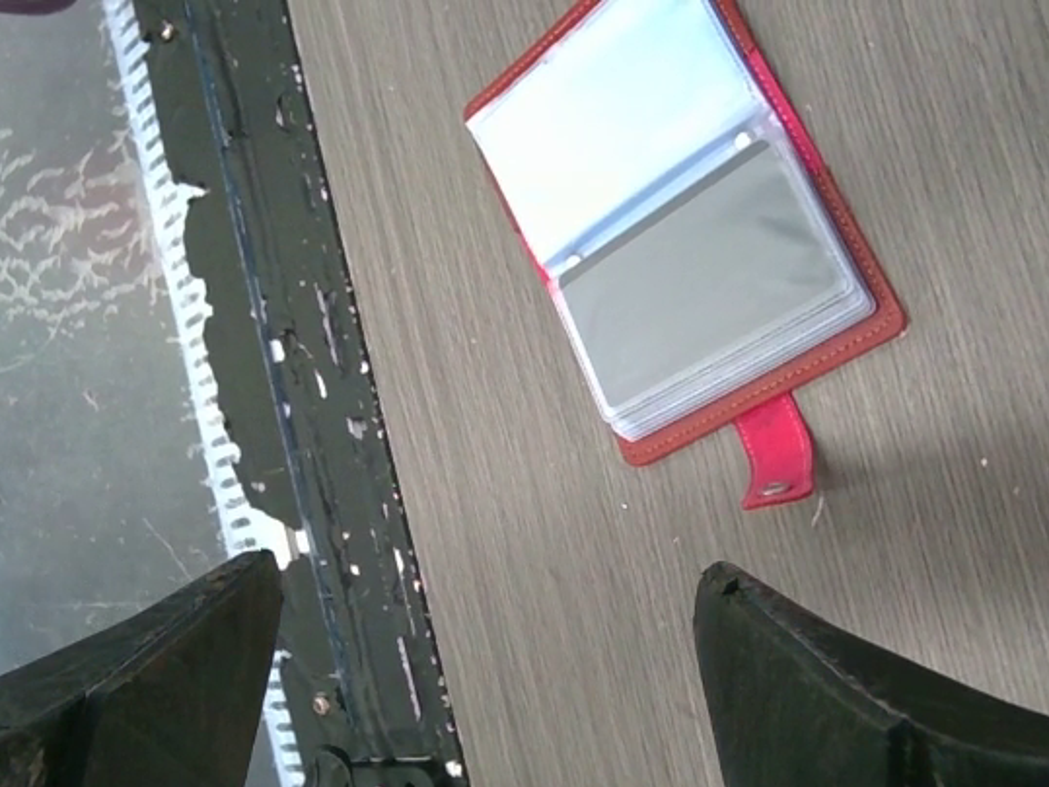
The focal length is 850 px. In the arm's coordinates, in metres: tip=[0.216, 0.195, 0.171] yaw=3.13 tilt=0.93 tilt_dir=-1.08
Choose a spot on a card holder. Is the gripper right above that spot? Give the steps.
Card holder: at (695, 244)
Where the gripper would land: (750, 491)
Offset right in the picture ~ -0.015 m
Offset up in the picture ~ 0.082 m
Picture right, in the arm's axes = (cos(yaw), sin(yaw)) = (cos(3.13), sin(3.13)) = (-1.000, 0.012)
Picture up, in the arm's axes = (-sin(yaw), cos(yaw)) = (-0.012, -1.000)
Move = offset right * picture right + offset up * picture up = -0.015 * (-1.000, 0.012) + 0.082 * (-0.012, -1.000) = (0.014, -0.082) m
New position = tip + move = (0.216, 0.195) + (0.014, -0.082) = (0.230, 0.113) m
Distance to move = sqrt(0.014**2 + (-0.082)**2) = 0.083 m
Lined up (within 0.02 m)? 0.083 >= 0.02, so no
